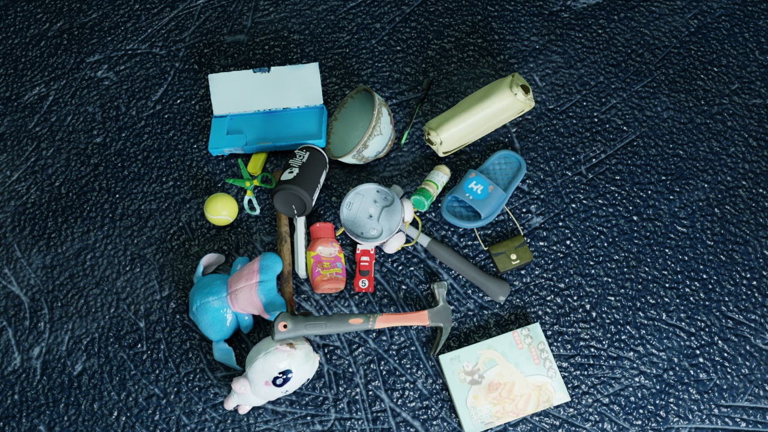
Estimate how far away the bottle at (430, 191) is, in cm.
108.8
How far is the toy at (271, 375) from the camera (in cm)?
96.4
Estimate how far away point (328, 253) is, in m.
1.034
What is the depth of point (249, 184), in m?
1.117
